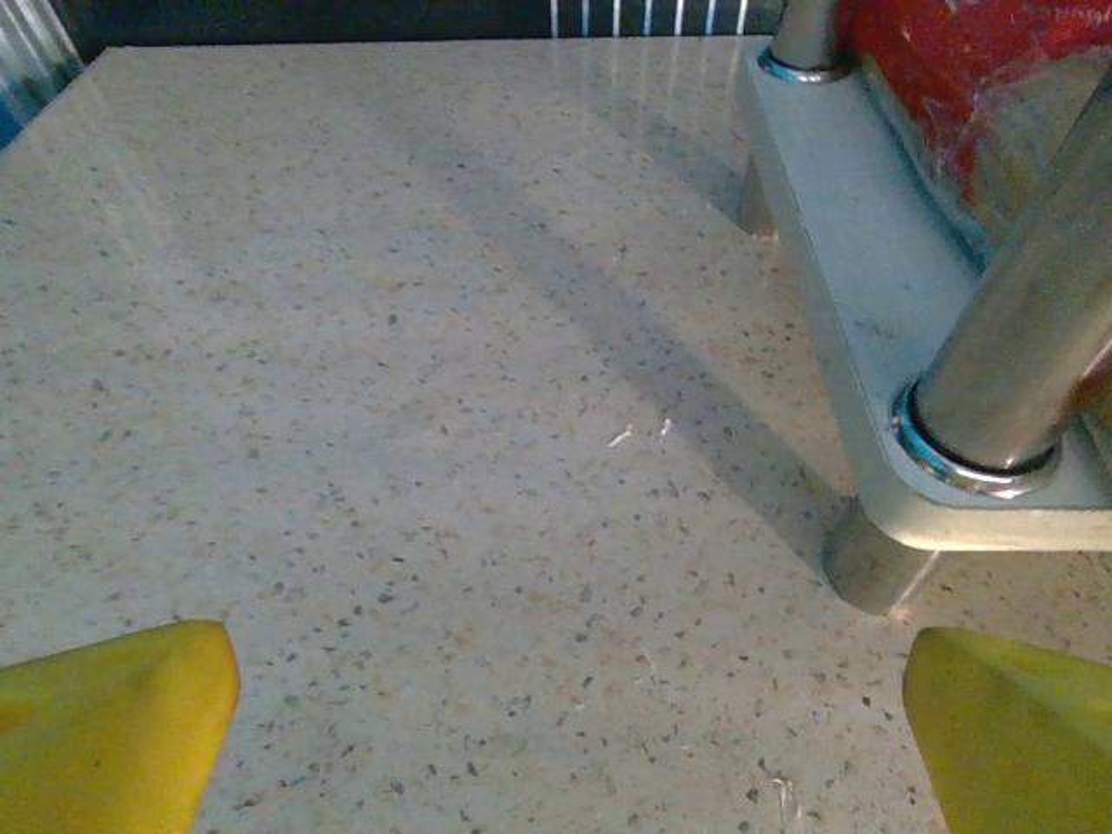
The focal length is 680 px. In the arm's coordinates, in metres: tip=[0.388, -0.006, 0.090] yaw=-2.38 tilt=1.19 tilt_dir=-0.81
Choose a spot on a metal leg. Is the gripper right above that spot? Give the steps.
Metal leg: at (874, 572)
Where the gripper would land: (567, 793)
Gap right in the image ≈ 0.075 m
Gap up in the image ≈ 0.045 m
Image right, in the arm's axes = (cos(yaw), sin(yaw)) = (cos(-2.38), sin(-2.38)) = (-0.724, -0.690)
Image up, in the arm's axes = (-sin(yaw), cos(yaw)) = (0.690, -0.724)
Move = gap right × image right + gap up × image up = 0.075 × (-0.724, -0.690) + 0.045 × (0.690, -0.724) = (-0.023, -0.084) m
Goal = tip + move = (0.388, -0.006) + (-0.023, -0.084) = (0.365, -0.090) m
Distance to move = √((-0.023)² + (-0.084)²) = 0.087 m
Lined up (within 0.02 m)? 0.087 ≥ 0.02, so no
